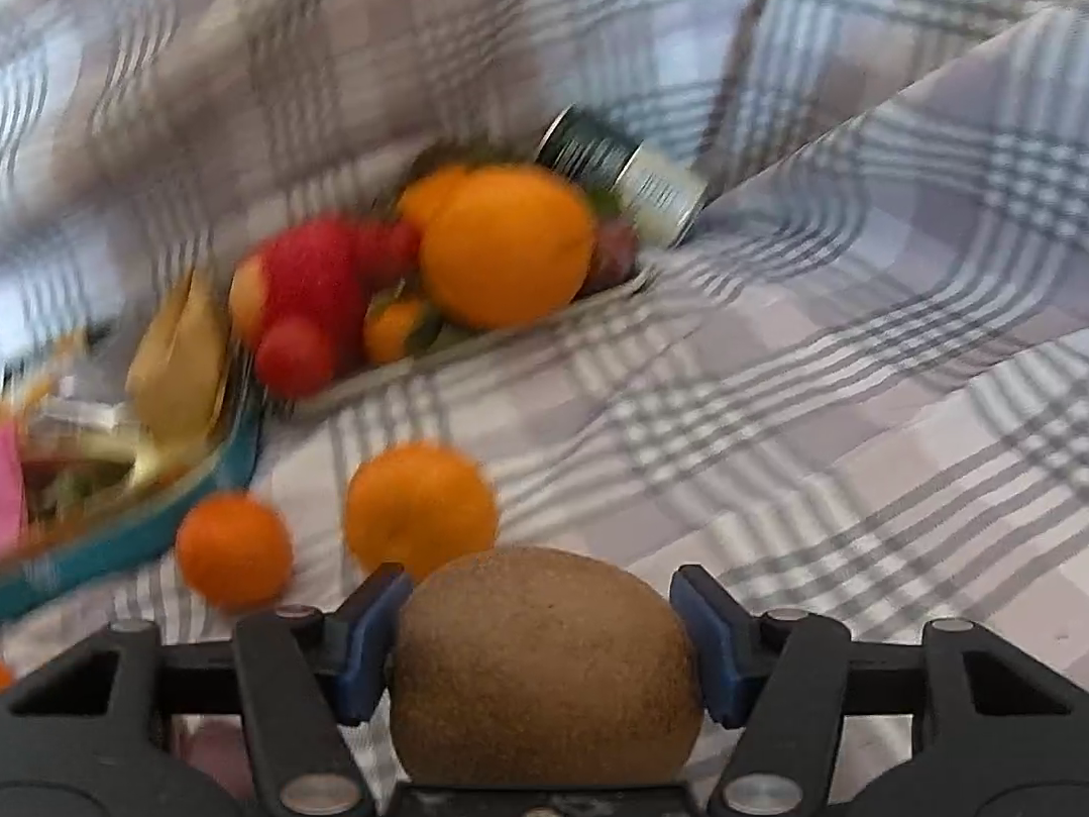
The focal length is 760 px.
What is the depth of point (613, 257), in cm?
33.0
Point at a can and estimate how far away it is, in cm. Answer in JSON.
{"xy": [658, 195], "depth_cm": 39.9}
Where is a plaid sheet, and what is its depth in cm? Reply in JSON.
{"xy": [916, 99], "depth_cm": 23.4}
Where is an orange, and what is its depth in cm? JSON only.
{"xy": [423, 509], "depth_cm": 19.7}
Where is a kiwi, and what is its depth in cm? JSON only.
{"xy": [535, 665], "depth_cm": 10.1}
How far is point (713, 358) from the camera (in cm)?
27.7
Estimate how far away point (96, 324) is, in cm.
41.3
